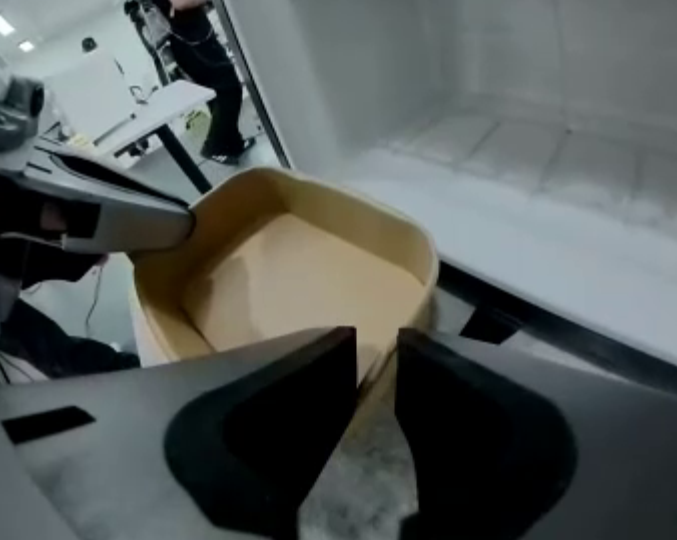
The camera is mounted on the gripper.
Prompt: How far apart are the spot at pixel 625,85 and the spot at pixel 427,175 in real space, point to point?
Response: 19.3 centimetres

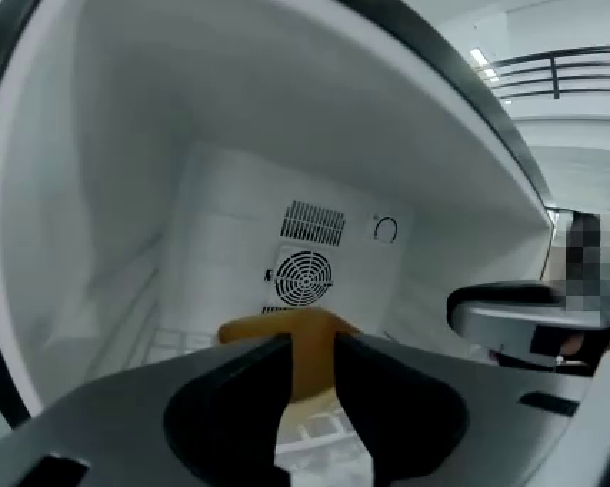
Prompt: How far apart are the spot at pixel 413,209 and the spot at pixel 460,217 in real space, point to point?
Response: 8.4 centimetres

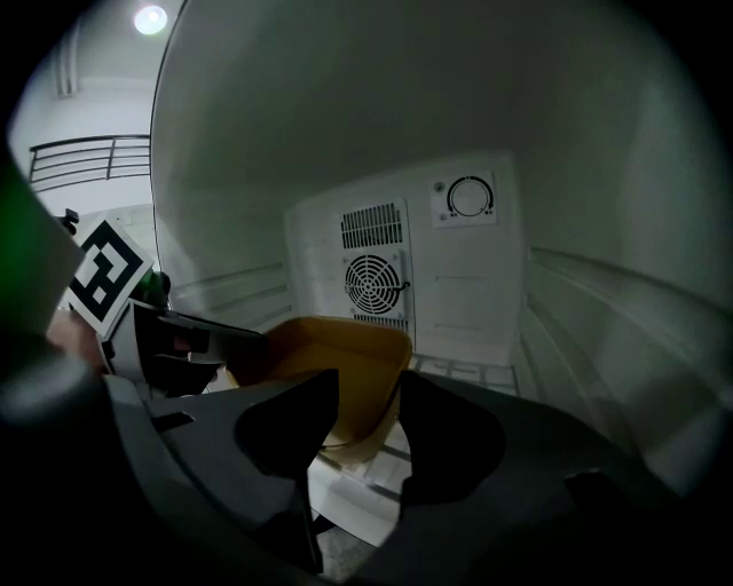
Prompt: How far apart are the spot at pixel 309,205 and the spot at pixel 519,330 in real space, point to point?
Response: 31.7 centimetres

